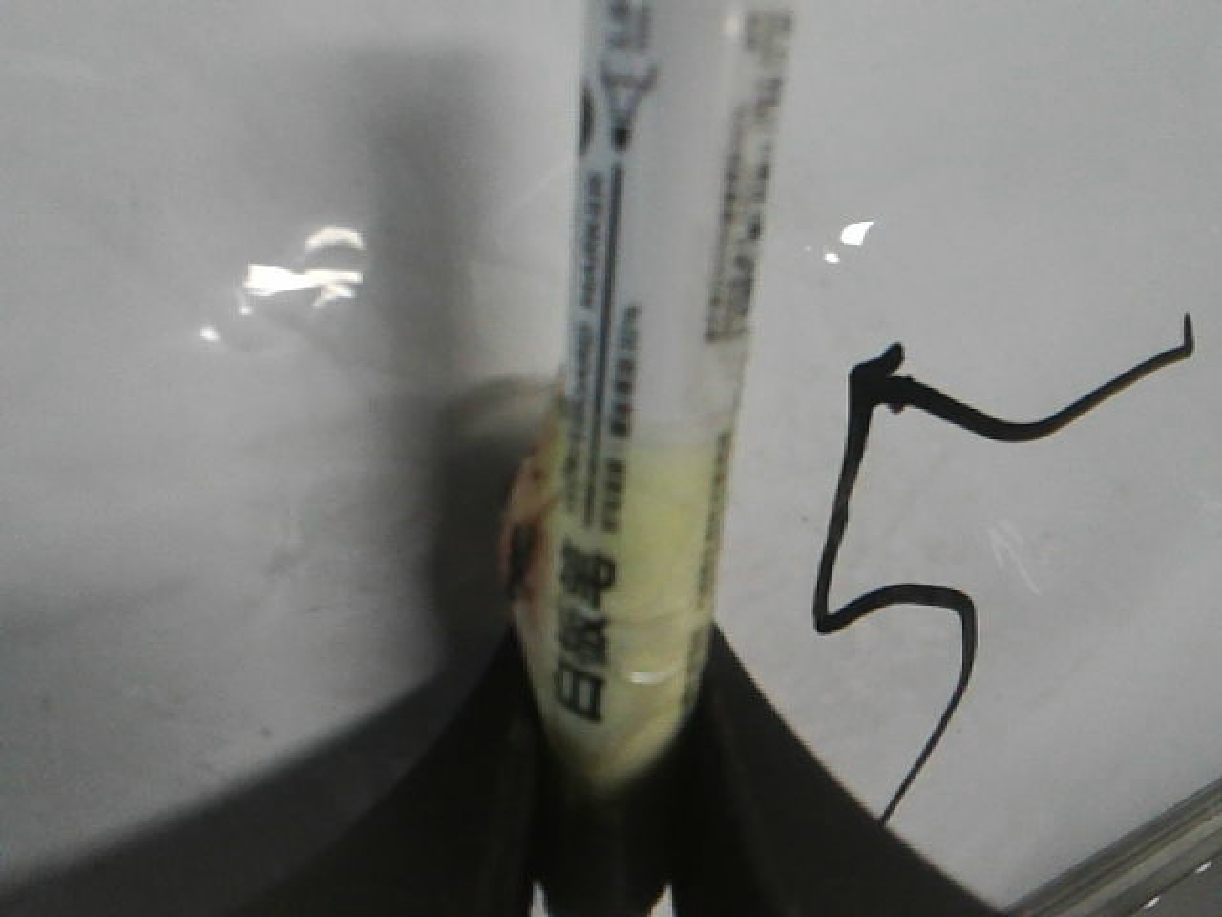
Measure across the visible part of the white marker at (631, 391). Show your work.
Actual size ≈ 1.4 cm
Opposite edges: (564, 382), (736, 405)
Apparent size = √((736 − 564)² + (405 − 382)²) = 174 px
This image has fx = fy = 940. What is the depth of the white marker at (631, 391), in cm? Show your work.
Distance from the camera = focal length × actual size / apparent size = 940 × 1.4 / 174 = 7.6 cm
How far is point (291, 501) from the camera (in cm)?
8.4
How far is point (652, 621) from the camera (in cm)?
8.0
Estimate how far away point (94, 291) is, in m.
0.072
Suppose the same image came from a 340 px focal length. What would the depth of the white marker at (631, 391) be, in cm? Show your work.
Distance from the camera = focal length × actual size / apparent size = 340 × 1.4 / 174 = 2.7 cm
